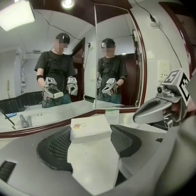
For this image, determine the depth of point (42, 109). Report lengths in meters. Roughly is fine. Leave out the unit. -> 0.54
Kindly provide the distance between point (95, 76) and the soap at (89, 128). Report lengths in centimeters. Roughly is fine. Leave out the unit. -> 73
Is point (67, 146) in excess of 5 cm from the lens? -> yep
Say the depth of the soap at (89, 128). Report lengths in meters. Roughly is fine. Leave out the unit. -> 0.09
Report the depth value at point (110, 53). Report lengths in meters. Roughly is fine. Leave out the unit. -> 0.73
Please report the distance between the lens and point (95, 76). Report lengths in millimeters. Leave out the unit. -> 733
